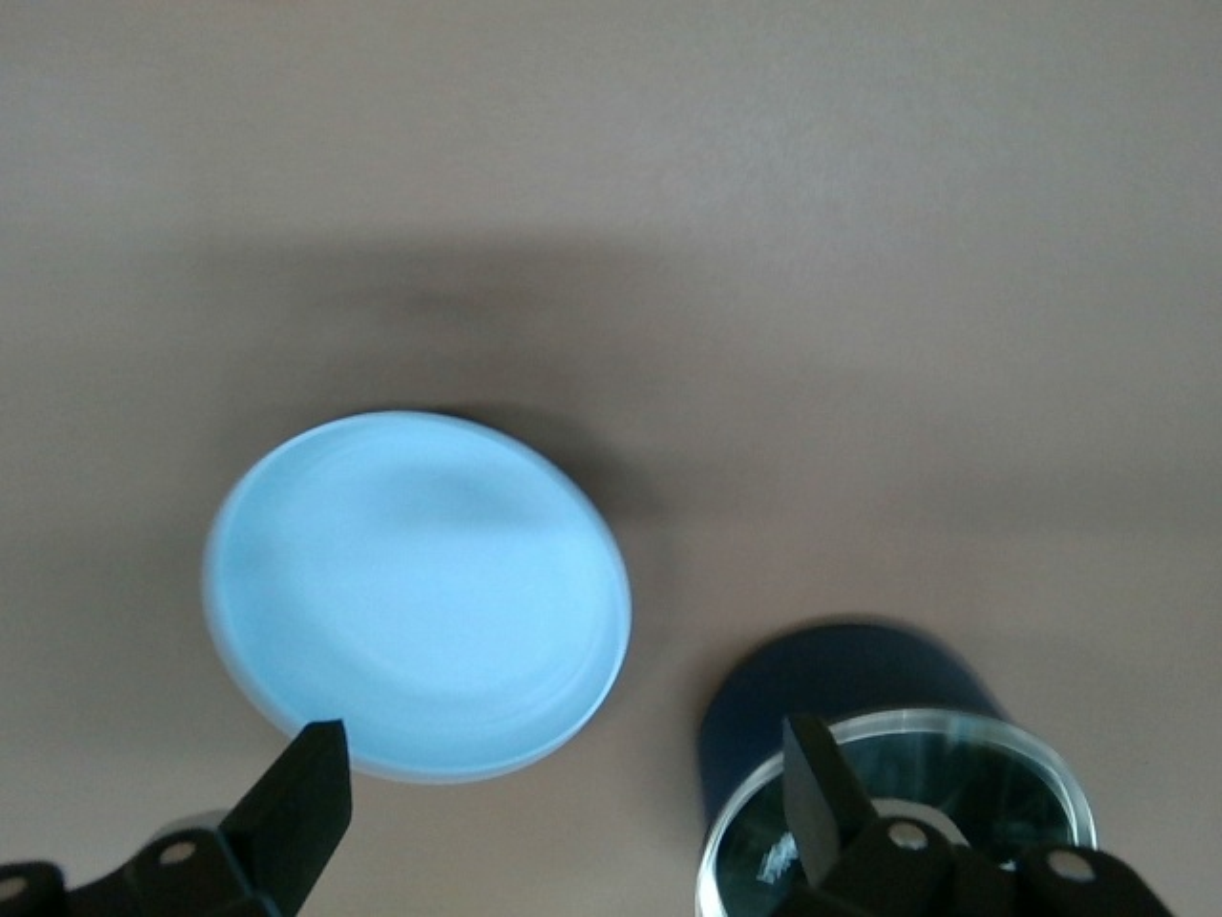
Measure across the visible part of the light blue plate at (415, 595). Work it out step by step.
Actual size ≈ 20.1 cm
Edge pixels: (226, 501), (610, 688)
Size in the image = √((610 - 226)² + (688 - 501)²) = 427 px
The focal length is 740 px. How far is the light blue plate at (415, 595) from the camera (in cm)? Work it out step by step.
Depth = focal length × actual size / size in the image = 740 × 20.1 / 427 = 34.8 cm
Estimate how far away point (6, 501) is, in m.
0.37
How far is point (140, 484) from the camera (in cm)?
36.4
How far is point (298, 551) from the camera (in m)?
0.37
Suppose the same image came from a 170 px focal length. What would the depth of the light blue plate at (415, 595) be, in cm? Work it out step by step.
Depth = focal length × actual size / size in the image = 170 × 20.1 / 427 = 8.0 cm
